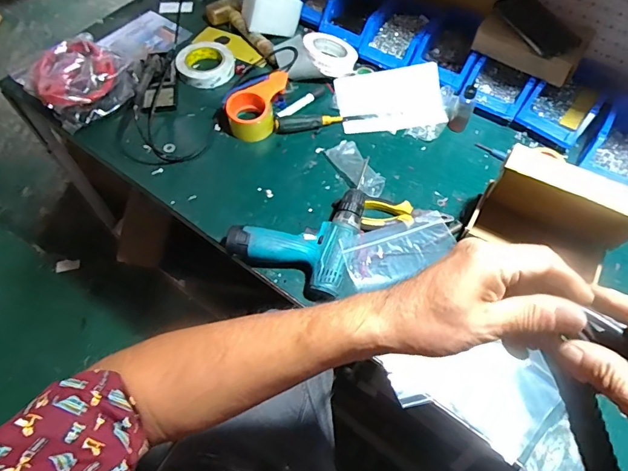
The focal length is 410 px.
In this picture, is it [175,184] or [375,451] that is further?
[375,451]

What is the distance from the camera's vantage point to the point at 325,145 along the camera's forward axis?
2.654ft

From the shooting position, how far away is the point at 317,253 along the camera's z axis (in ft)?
2.088

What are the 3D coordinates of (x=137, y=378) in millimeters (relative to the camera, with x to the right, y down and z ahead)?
(-135, 109, 315)

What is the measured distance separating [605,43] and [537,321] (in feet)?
2.553

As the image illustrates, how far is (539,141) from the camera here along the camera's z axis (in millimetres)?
807

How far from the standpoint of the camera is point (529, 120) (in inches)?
31.69

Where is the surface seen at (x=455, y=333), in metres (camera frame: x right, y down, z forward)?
(0.096, 0.067, 0.281)

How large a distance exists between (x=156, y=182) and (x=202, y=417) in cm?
54.3

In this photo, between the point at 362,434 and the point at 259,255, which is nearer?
the point at 259,255

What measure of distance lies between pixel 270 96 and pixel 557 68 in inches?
21.09

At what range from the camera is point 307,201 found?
2.421ft

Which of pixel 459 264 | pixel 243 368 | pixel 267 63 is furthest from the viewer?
pixel 267 63

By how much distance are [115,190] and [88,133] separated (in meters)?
0.469

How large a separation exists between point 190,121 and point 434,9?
582 mm

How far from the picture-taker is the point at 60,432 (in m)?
0.258

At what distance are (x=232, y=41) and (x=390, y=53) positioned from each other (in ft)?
1.212

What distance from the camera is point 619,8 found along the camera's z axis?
735 mm

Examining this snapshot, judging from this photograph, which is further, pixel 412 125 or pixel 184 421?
pixel 412 125

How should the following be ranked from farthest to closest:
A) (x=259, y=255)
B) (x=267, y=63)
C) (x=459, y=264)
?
(x=267, y=63) → (x=259, y=255) → (x=459, y=264)

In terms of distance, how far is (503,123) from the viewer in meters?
0.828

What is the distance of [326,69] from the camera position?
86.7 centimetres

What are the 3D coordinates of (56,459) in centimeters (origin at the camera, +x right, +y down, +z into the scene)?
(-14.7, 12.8, 23.6)
